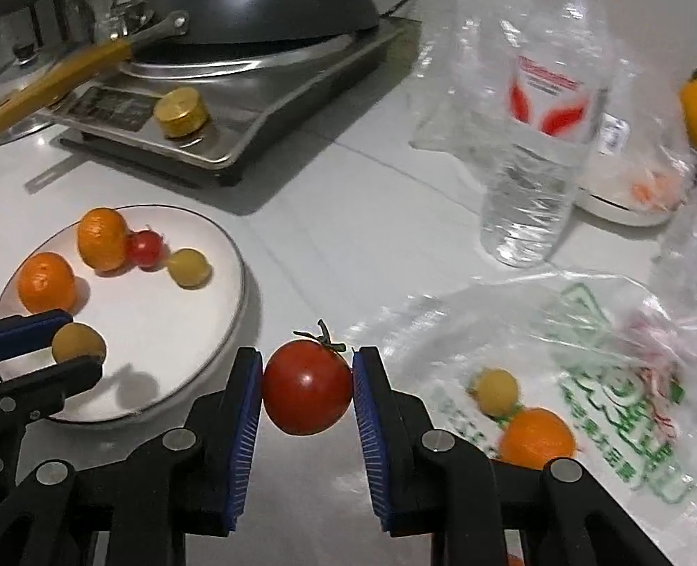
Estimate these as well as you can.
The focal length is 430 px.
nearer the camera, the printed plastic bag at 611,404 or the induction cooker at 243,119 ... the printed plastic bag
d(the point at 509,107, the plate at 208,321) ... 9.2 inches
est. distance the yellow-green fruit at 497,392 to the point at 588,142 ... 6.3 inches
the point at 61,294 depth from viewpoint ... 9.1 inches
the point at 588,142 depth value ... 8.9 inches
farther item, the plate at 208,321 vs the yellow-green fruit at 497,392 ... the plate
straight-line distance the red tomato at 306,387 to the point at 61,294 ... 8.2 inches
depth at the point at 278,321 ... 10.5 inches
